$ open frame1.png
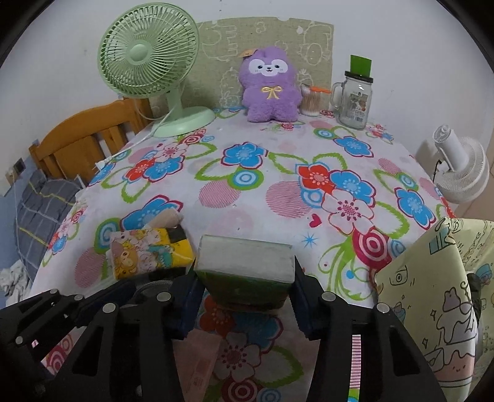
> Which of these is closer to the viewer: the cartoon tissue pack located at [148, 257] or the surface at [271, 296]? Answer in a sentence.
In this photo, of the cartoon tissue pack located at [148, 257] and the surface at [271, 296], the one closer to the camera is the surface at [271, 296].
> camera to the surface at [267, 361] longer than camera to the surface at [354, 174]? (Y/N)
N.
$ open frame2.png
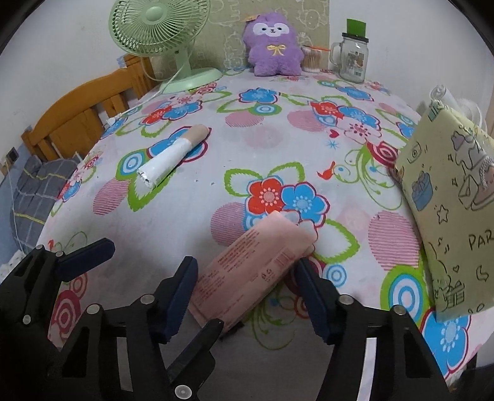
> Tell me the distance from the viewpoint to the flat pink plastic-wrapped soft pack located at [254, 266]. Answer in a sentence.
The distance from the camera to the flat pink plastic-wrapped soft pack located at [254, 266] is 11.7 centimeters.
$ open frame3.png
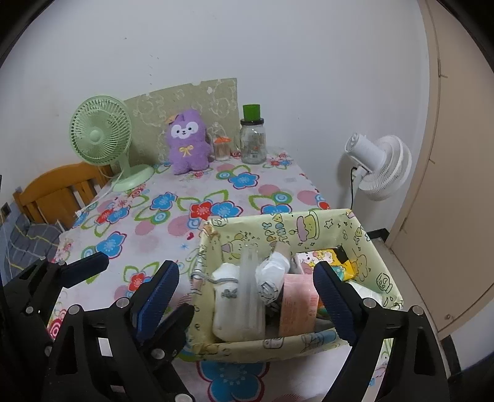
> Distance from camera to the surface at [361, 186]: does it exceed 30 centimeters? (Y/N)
Y.
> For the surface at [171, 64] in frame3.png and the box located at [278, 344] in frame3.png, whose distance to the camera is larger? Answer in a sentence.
Between the surface at [171, 64] in frame3.png and the box located at [278, 344] in frame3.png, the one lying at greater depth is the surface at [171, 64] in frame3.png.
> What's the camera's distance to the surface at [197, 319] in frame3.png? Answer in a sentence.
The surface at [197, 319] in frame3.png appears at a camera distance of 13.7 centimeters.
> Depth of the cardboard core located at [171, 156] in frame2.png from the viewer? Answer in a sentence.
The z-distance from the camera to the cardboard core located at [171, 156] in frame2.png is 19.5 centimeters.
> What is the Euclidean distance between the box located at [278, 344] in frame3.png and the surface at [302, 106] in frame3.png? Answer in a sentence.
The surface at [302, 106] in frame3.png lies at a distance from the box located at [278, 344] in frame3.png of about 74.3 centimeters.
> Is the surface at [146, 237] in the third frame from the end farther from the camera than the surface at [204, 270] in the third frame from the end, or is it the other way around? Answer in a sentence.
Depth comparison of the surface at [146, 237] in the third frame from the end and the surface at [204, 270] in the third frame from the end: the farther is the surface at [146, 237] in the third frame from the end.
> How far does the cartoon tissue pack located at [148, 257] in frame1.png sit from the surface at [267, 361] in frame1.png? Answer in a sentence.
In the real scene, the surface at [267, 361] in frame1.png and the cartoon tissue pack located at [148, 257] in frame1.png are separated by 12.9 centimeters, point to point.
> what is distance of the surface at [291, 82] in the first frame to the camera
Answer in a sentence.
From the look of it, the surface at [291, 82] in the first frame is 36.4 centimeters from the camera.
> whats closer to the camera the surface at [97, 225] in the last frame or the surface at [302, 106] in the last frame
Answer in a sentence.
Looking at the surface at [97, 225] in the last frame and the surface at [302, 106] in the last frame, what sits nearer the lens is the surface at [97, 225] in the last frame.
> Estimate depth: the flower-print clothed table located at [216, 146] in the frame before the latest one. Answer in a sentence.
From the lens, the flower-print clothed table located at [216, 146] in the frame before the latest one is about 21.9 centimeters away.
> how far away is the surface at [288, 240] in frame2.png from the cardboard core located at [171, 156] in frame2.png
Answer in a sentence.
As the crow flies, the cardboard core located at [171, 156] in frame2.png to the surface at [288, 240] in frame2.png is 14.7 centimeters.
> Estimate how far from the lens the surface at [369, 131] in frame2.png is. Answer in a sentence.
The camera sees the surface at [369, 131] in frame2.png at a depth of 22.7 centimeters.
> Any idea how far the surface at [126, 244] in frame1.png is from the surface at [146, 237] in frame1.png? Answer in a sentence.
The 3D distance between the surface at [126, 244] in frame1.png and the surface at [146, 237] in frame1.png comes to 2.0 centimeters.
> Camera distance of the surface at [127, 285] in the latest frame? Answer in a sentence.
The surface at [127, 285] in the latest frame is at a depth of 26.6 centimeters.
